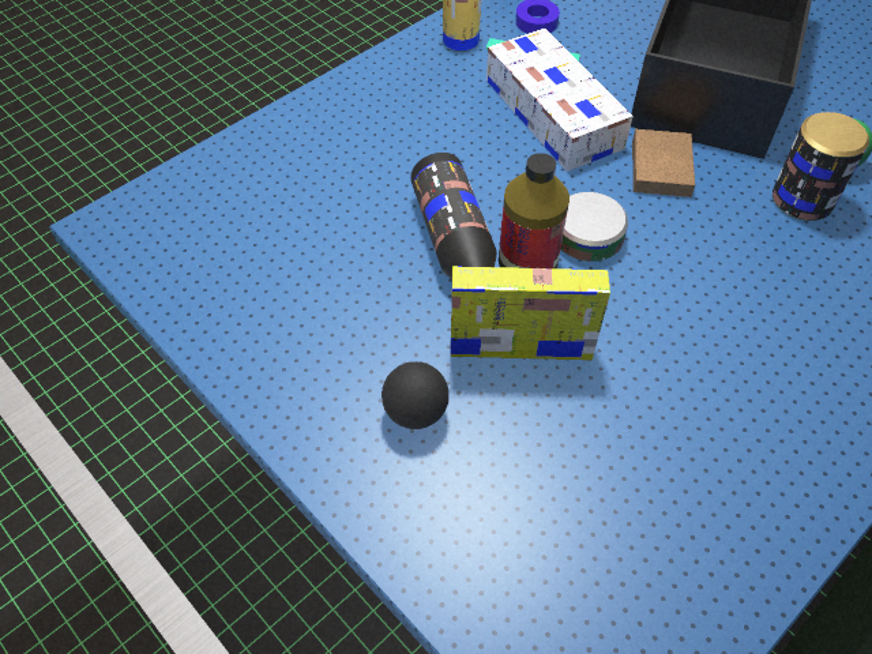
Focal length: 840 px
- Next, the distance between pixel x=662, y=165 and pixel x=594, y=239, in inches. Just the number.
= 7
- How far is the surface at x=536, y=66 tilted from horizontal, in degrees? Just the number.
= 0
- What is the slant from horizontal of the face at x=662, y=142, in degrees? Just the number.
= 0
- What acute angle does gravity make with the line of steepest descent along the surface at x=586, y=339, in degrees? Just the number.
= 0
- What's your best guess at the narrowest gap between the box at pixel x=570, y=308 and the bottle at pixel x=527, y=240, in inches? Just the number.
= 3
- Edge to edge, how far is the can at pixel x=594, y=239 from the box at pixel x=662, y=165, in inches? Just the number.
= 2
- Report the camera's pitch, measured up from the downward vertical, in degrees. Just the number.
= 36
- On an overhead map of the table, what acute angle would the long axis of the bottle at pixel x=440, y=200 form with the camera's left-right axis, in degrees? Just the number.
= 75
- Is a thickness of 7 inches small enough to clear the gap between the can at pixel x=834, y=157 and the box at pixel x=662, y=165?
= No.
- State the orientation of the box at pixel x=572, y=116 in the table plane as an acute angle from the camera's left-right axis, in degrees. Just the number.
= 62
